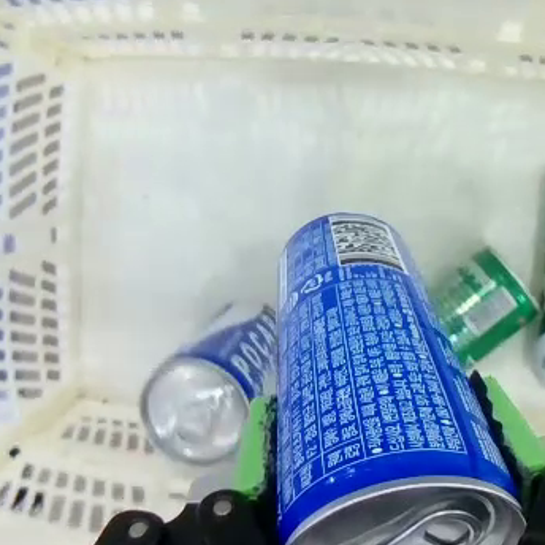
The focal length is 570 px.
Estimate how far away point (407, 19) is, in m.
0.24
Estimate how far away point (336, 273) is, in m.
0.18
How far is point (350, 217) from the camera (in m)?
0.21
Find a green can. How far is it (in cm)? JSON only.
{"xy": [482, 304], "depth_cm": 31.5}
